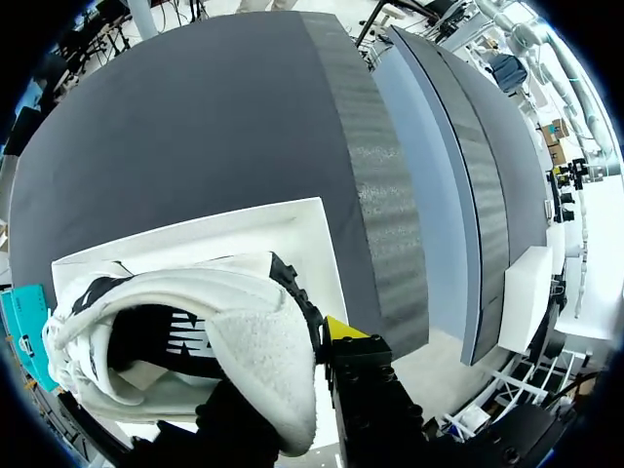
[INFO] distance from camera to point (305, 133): 0.321 meters
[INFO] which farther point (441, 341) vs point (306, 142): Point (441, 341)
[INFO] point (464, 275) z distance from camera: 0.487 meters
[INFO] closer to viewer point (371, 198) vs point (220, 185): Point (220, 185)
